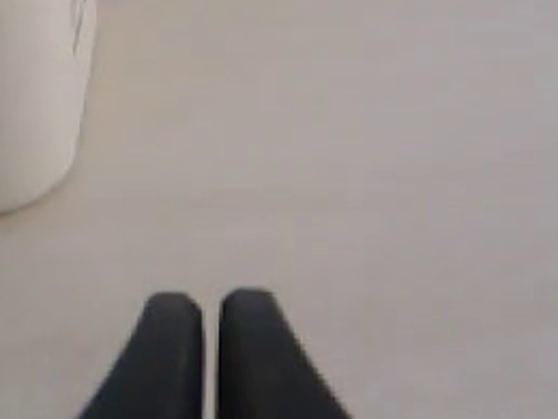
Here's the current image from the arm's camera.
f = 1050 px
### Which one's nearer, pixel column 297, row 67 or pixel column 335, row 220? Reply in plain English.
Pixel column 335, row 220 is in front.

### I want the one farther from the camera, pixel column 162, row 177 or pixel column 74, row 364. Reply in plain English.
That's pixel column 162, row 177.

### I want to know how far pixel column 13, row 289 is from the camera. In metres, please. Reply in plain English.
0.468 meters, roughly.

### Checking: how far is pixel column 74, row 364 from pixel column 13, row 289 (metres)? Reply in plain English.
Estimated: 0.057 meters.

### Looking at this photo, is pixel column 41, row 252 or pixel column 365, row 396 farther from where the picture was taken? Reply in plain English.
Pixel column 41, row 252, I'd say.

### How far is it from pixel column 365, row 396 over to pixel column 41, row 252 (metres)? Reply in plain English.
About 0.166 meters.

